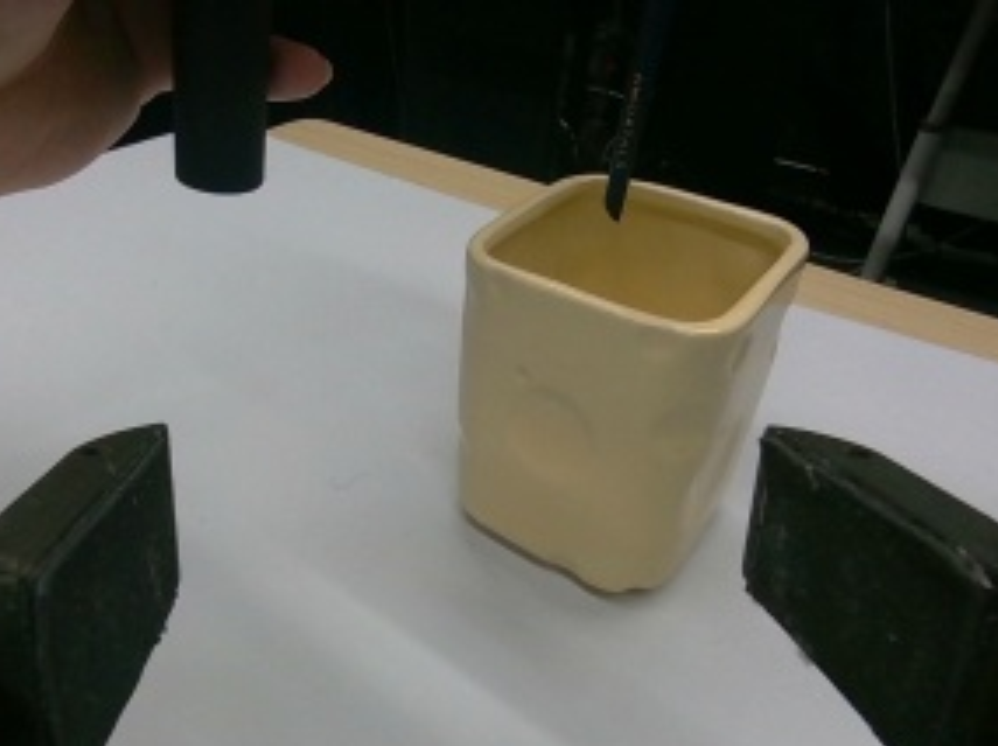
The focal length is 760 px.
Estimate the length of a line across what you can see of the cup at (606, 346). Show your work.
Physical size ≈ 13.0 cm
Opposite edges: (540, 560), (657, 185)
Size in pixels = sqrt((657 - 540)^2 + (560 - 185)^2) = 393 px
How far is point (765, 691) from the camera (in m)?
0.228
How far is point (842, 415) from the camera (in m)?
0.330
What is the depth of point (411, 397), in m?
0.347
